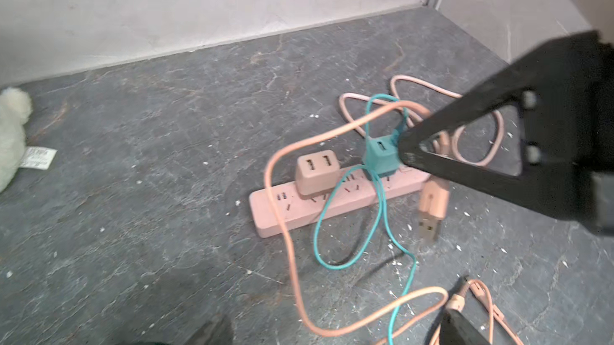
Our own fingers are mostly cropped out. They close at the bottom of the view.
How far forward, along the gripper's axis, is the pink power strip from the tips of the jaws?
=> approximately 19.1 centimetres
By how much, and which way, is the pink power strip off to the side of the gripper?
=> left 3.7 centimetres
